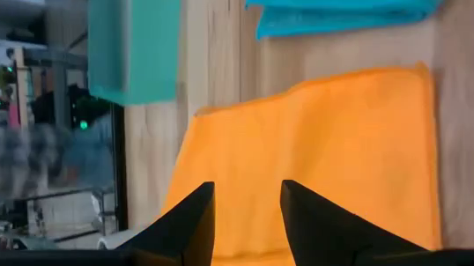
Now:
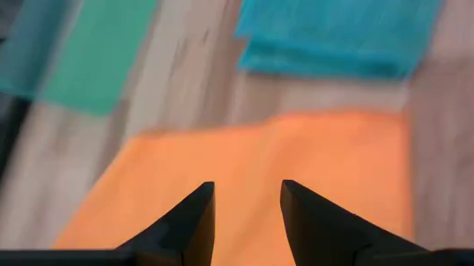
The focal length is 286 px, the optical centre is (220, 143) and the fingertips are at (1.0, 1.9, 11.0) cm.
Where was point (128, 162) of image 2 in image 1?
[192, 141]
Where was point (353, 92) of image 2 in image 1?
[373, 42]
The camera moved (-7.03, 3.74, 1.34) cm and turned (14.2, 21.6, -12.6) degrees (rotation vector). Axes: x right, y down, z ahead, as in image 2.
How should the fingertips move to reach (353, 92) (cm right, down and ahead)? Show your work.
Match in image 1: (373, 42)
Lens distortion: small
With the camera's turn undone = (373, 42) rotated by (-14.2, -21.6, 12.6) degrees = (258, 143)
Parallax in x = 258 - 353 = -95 px
Pixels from centre = 258 - 220 = 38 px
Depth = (focal length · move right - pixels from centre · move ahead) / parallax = (286 · (-7.03) - 38 · 1.34) / (-95) = (-2010.58 - 50.92) / (-95) = -2061.5 / (-95) = 21.7 cm
Right of the camera ≈ 10.2 cm
Down from the camera ≈ -4.0 cm
From the fingertips = (right, down, depth) - fingertips = (10.2, -4.0, 21.7) - (1.0, 1.9, 11.0) = (9.2, -5.9, 10.7) cm
If I closed now, would that point be between the fingertips? no
